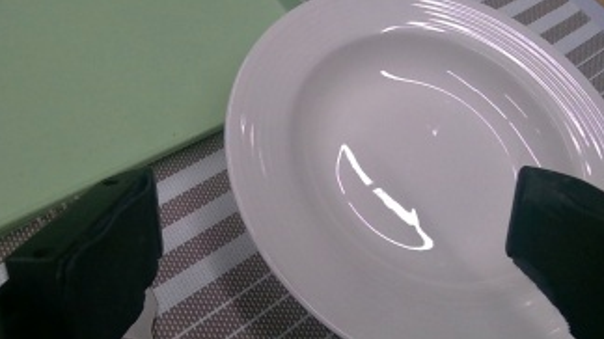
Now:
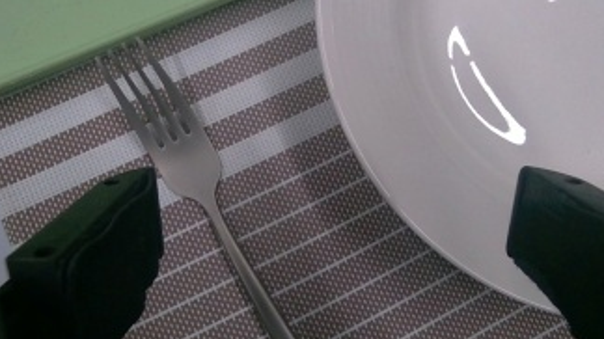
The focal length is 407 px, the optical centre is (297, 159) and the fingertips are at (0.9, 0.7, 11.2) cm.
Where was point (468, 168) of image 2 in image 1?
[372, 269]
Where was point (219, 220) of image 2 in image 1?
out of view
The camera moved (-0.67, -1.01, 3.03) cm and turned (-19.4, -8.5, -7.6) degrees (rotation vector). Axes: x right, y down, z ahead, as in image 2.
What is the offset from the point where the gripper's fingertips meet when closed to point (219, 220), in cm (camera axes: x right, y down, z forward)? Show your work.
Same point in image 1: out of view, so can't triangulate
Depth by eye ≈ 16.1 cm
Right of the camera = (x − centre x) × depth / focal length = (219 − 297) × 16.1 / 407 = -3.1 cm
Down from the camera = (y − centre y) × depth / focal length = (220 − 159) × 16.1 / 407 = 2.4 cm
From the fingertips = (right, down, depth) − fingertips = (-3.1, 2.4, 16.1) − (0.9, 0.7, 11.2) = (-4.0, 1.7, 4.9) cm
Between the fingers? no
